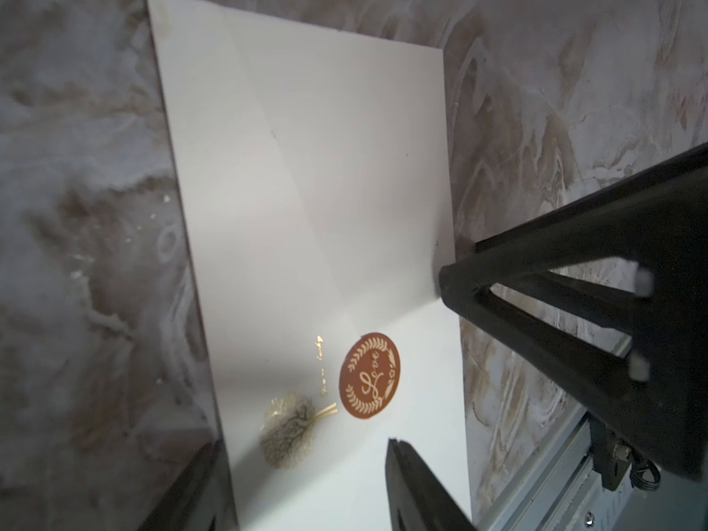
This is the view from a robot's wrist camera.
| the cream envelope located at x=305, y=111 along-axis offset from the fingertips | 5 cm |
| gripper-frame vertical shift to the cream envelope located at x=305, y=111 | 8 cm up |
